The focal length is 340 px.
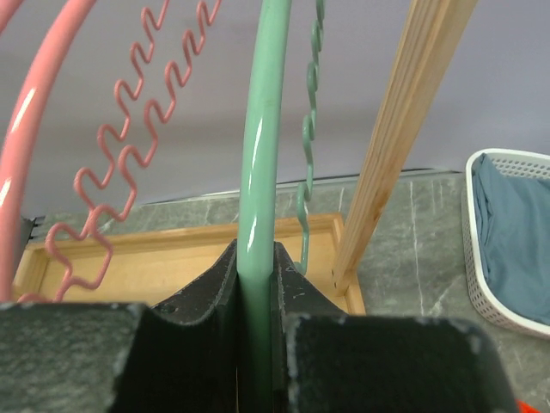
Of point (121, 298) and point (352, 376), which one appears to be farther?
point (121, 298)

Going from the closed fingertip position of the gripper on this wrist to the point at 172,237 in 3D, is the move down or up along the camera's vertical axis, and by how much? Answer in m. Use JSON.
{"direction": "down", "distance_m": 0.035}

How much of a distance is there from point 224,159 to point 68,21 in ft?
1.592

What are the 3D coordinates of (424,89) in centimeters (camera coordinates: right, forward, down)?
(10.5, 23.2, -8.3)

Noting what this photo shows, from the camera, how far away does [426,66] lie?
0.219 metres

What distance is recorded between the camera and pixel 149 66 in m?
0.470

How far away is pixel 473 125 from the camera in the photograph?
64.6cm

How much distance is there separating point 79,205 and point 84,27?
1.320 ft

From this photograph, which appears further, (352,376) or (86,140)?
(86,140)

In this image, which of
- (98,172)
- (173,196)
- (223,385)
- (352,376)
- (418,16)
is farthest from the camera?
(173,196)

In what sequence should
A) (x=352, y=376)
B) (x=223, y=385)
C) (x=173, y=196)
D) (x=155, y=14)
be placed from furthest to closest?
1. (x=173, y=196)
2. (x=155, y=14)
3. (x=223, y=385)
4. (x=352, y=376)

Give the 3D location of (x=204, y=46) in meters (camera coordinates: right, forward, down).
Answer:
(-0.096, 0.460, -0.224)

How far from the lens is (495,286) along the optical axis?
1.755 ft

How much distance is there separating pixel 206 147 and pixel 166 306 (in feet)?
1.851

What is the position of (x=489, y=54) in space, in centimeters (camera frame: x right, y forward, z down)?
(33.6, 51.8, -24.0)

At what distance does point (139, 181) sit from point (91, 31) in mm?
305

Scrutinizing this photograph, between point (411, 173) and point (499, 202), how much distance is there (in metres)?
0.182

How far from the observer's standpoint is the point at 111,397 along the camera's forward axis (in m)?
0.034

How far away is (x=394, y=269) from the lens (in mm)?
611

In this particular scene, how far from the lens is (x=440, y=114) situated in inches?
24.31

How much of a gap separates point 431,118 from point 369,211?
14.52 inches

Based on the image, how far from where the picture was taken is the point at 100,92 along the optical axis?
0.495 metres

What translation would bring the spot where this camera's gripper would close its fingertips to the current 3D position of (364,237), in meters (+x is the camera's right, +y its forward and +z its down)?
(0.117, 0.260, 0.018)

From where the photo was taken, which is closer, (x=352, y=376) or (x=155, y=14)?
(x=352, y=376)

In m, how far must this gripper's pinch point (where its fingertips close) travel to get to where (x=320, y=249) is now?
0.494

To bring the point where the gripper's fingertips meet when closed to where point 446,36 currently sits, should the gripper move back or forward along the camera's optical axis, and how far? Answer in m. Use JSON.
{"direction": "forward", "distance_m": 0.051}

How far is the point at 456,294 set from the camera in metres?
0.582
